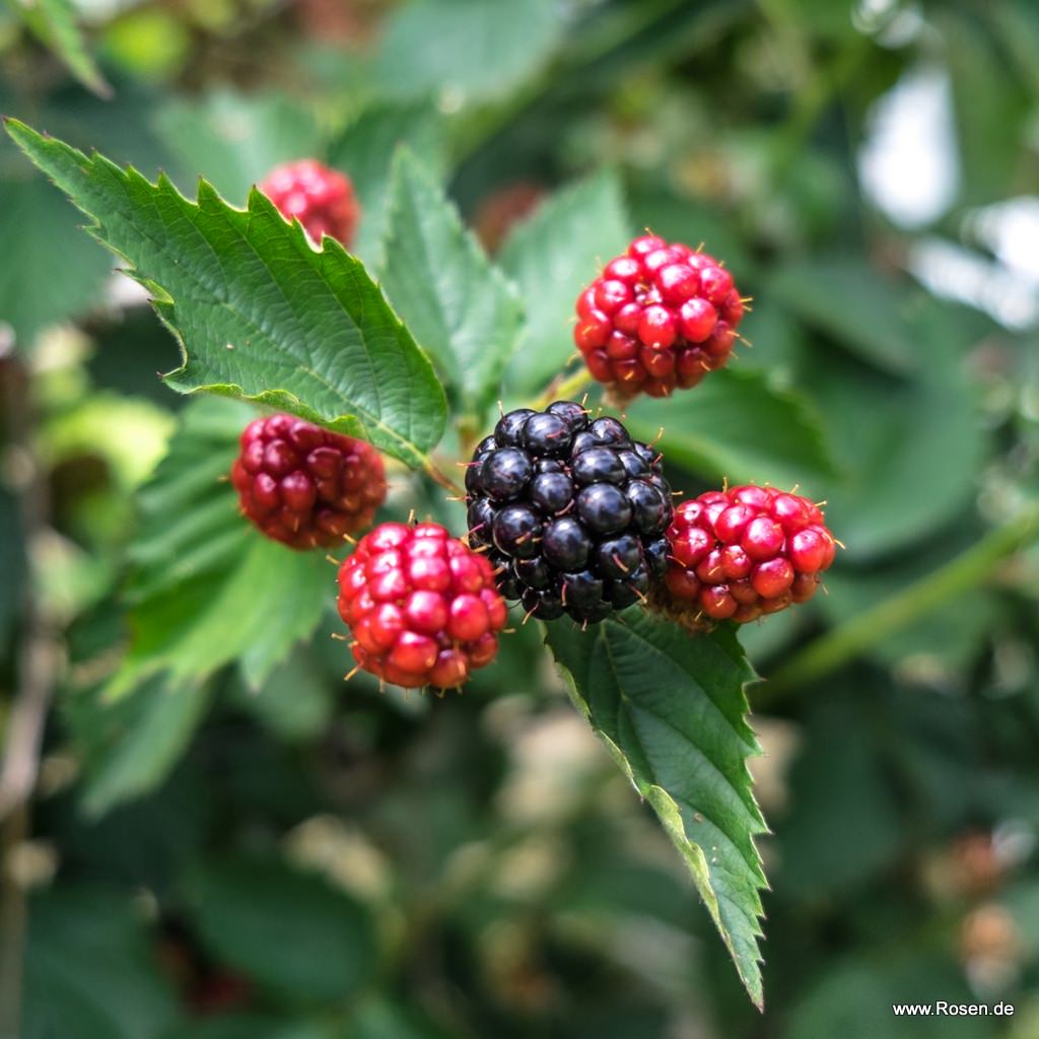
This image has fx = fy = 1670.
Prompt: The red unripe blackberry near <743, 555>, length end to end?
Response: 0.019 m

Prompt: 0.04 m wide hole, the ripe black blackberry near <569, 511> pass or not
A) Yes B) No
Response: A) Yes

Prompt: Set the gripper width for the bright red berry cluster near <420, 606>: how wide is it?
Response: 0.017 m

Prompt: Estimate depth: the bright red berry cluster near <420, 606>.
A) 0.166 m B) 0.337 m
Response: A) 0.166 m

